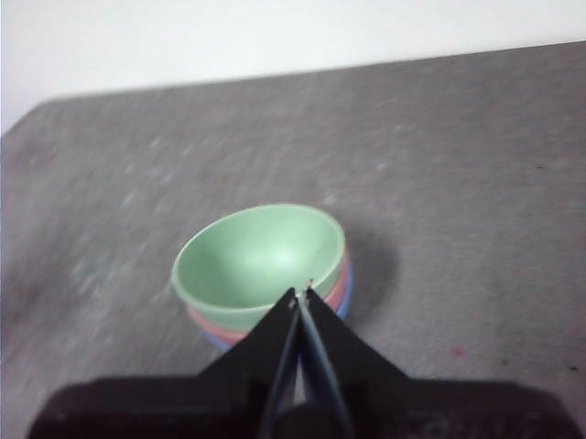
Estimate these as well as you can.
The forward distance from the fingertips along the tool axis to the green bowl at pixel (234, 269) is 272 mm.
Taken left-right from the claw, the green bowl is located 69 mm to the left.
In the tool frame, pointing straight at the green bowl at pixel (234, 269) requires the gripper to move down.
